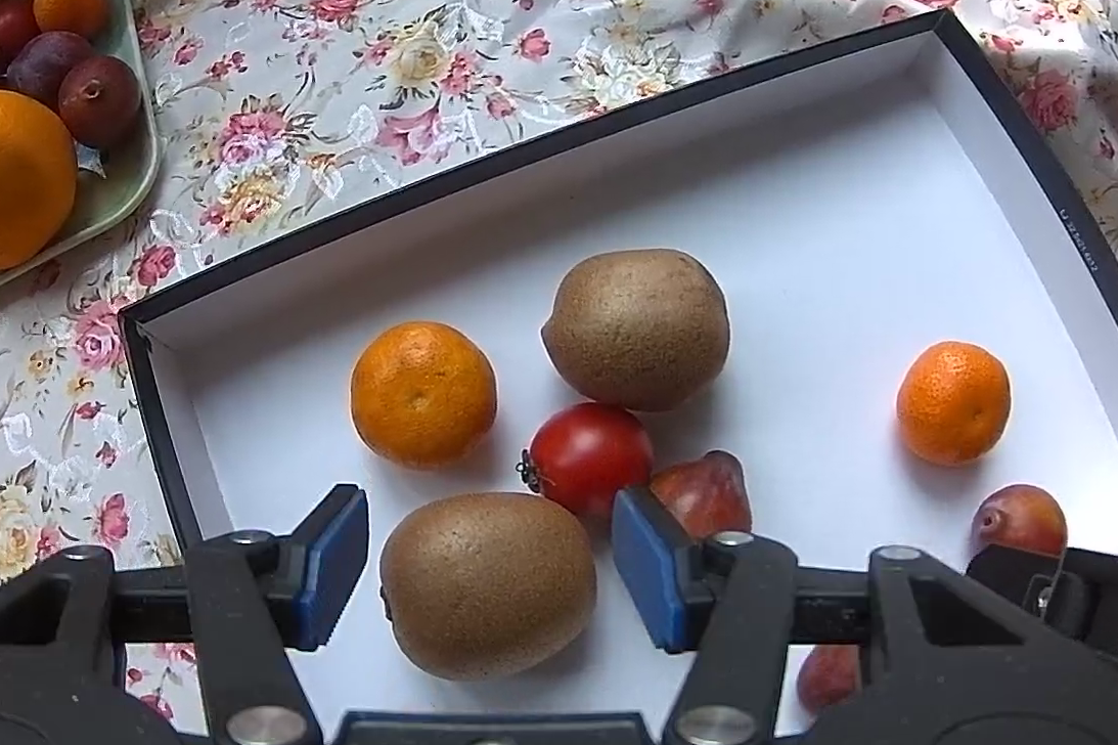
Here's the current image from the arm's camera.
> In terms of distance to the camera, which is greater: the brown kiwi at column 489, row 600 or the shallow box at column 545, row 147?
shallow box
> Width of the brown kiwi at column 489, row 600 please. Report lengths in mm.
57
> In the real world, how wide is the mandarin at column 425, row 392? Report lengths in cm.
4.3
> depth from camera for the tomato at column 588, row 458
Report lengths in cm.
21.1
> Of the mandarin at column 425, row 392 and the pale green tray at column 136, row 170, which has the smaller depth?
mandarin
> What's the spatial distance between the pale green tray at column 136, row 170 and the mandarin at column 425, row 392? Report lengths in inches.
6.5
